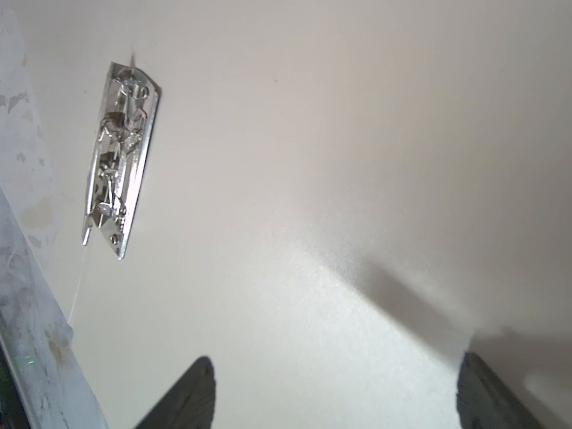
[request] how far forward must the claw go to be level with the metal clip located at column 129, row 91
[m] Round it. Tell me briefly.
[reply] 0.13 meters along the approach axis.
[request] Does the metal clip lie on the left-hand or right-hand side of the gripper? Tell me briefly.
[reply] Left, judging by the image.
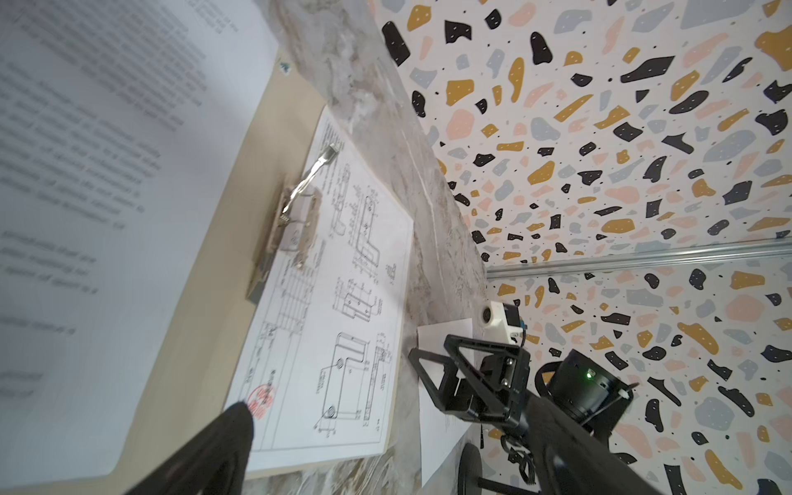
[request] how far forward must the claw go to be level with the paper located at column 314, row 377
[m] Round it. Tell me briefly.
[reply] 0.12 meters along the approach axis.
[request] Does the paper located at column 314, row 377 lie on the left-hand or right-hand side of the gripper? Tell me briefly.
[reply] Left, judging by the image.
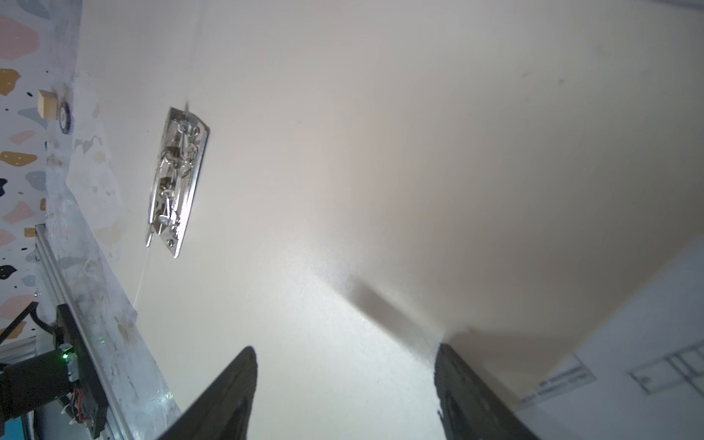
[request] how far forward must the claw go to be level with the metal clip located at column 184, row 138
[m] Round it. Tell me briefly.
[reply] 0.12 meters along the approach axis.
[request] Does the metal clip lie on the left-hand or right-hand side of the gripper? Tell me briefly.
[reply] Left, judging by the image.
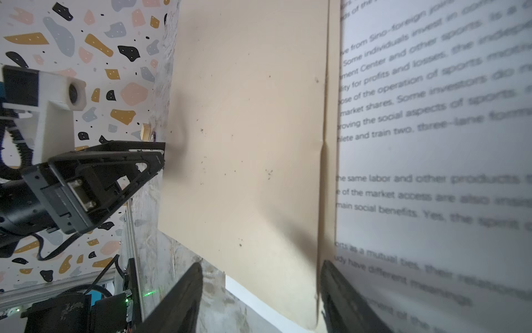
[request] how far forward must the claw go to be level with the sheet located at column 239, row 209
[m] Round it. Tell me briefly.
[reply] 0.05 meters along the approach axis.
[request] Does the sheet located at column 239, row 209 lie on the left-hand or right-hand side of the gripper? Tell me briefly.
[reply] Left, judging by the image.
